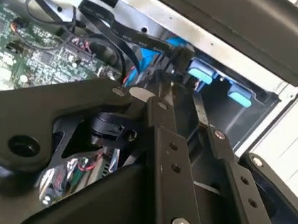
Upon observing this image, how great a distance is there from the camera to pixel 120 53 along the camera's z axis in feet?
1.064

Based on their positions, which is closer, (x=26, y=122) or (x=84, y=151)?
(x=26, y=122)

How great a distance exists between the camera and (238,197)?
0.084 metres

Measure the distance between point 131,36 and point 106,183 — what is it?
98mm

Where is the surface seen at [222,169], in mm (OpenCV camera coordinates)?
(26, 20, 99)

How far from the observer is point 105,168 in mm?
324

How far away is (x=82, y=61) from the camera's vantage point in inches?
13.03

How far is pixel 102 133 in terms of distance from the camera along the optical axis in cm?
10.8

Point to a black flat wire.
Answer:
(110, 23)

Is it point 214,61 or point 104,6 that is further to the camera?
point 104,6

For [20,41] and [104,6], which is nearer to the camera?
[104,6]

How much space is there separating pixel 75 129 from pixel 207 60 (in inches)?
4.30

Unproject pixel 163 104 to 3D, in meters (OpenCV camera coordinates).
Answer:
(0.006, -0.003, 0.127)

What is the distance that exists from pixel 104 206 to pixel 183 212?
0.020m

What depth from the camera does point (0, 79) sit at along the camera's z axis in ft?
1.150

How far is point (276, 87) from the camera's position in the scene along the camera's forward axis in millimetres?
171

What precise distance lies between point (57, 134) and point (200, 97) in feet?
0.281

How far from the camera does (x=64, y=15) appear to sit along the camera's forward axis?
319 millimetres
